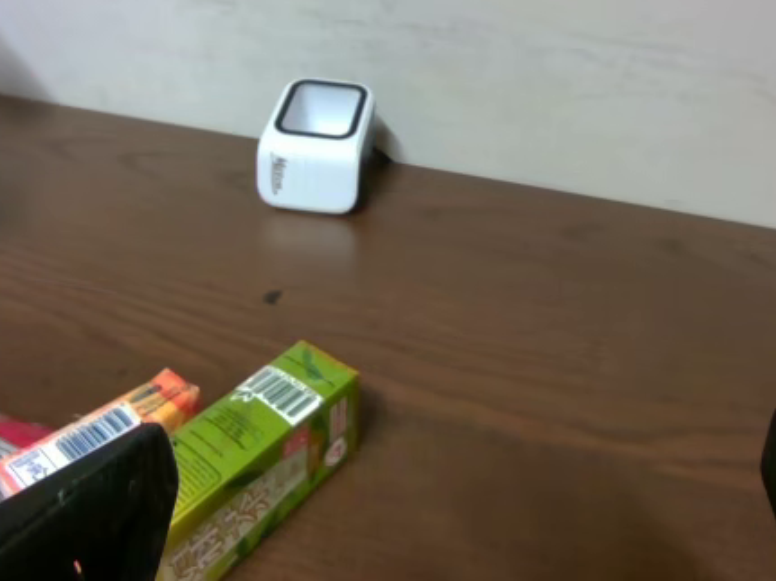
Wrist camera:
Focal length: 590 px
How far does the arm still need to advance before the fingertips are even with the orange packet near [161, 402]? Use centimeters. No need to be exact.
About 12 cm, forward only.
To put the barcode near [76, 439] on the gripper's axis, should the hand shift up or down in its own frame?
Shift down.
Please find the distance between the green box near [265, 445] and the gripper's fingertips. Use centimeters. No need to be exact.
Something like 16 cm.
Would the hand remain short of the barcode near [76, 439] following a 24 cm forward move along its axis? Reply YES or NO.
NO
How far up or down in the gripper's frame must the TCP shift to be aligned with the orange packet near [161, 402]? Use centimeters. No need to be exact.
It's 9 cm down in the gripper's frame.
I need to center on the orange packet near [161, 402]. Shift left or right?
left
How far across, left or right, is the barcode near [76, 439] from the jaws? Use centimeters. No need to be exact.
Probably 15 cm left.
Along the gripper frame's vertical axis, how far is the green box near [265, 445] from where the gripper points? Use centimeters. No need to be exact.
It's 9 cm down.
